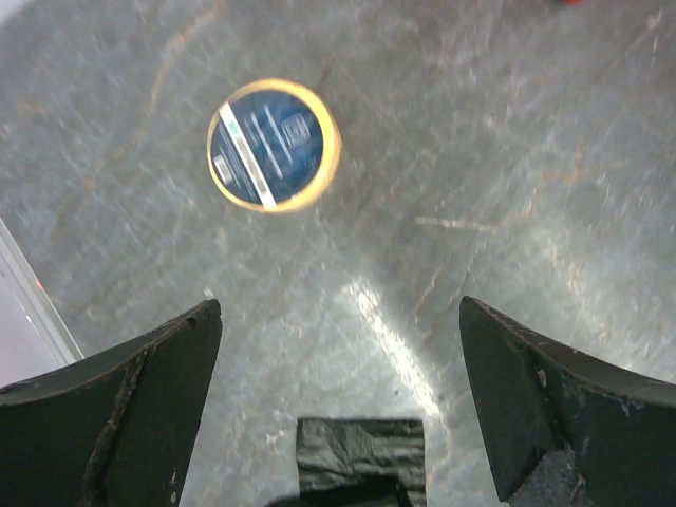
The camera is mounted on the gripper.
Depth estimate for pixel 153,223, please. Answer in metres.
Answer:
0.390 m
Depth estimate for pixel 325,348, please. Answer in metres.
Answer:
0.378 m
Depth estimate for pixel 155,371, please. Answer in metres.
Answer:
0.097 m
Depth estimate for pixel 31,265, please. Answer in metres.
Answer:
0.410 m
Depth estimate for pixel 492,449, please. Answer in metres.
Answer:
0.116 m
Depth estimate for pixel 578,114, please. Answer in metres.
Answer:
0.337 m
